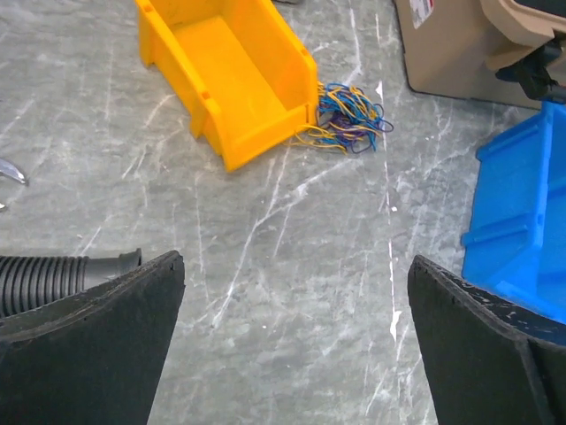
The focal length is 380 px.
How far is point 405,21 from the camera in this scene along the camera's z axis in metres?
0.51

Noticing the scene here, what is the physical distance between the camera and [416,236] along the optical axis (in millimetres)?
456

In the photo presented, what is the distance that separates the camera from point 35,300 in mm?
285

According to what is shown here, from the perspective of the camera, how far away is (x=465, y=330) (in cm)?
9.0

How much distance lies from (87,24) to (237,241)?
0.26 metres

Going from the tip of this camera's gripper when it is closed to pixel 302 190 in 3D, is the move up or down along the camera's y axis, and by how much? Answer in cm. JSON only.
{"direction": "up", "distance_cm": 4.2}

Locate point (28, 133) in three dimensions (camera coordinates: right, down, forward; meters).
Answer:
(-0.222, -0.069, 0.350)

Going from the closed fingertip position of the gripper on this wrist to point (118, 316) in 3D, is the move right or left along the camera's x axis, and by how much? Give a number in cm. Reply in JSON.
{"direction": "left", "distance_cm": 4.7}

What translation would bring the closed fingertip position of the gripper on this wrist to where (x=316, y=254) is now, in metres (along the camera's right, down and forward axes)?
(0.031, 0.027, 0.259)

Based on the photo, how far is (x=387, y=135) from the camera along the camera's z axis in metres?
0.48

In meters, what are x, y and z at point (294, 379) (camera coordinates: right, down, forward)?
(0.011, 0.162, 0.368)

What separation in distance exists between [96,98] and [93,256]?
0.15m

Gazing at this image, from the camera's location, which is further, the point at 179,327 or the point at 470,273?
the point at 470,273

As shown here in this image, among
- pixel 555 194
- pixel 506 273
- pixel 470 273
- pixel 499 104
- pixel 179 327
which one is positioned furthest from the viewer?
pixel 499 104

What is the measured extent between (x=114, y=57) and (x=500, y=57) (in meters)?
0.42

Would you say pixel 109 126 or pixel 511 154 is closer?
pixel 109 126

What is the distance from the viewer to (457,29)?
41.4 centimetres

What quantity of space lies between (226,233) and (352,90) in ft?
0.68

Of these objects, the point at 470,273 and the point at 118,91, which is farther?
the point at 470,273

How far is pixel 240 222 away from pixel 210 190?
1.72 inches

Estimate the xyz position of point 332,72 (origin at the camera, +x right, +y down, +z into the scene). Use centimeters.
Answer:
(6.4, -17.7, 47.9)

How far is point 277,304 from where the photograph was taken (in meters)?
0.38

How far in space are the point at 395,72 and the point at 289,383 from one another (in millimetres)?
415

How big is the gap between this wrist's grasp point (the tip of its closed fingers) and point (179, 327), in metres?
0.24

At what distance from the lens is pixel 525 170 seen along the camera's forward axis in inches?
16.86

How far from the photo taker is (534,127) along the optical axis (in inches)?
17.12

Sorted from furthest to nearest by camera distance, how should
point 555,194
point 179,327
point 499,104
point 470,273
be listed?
point 499,104, point 555,194, point 470,273, point 179,327
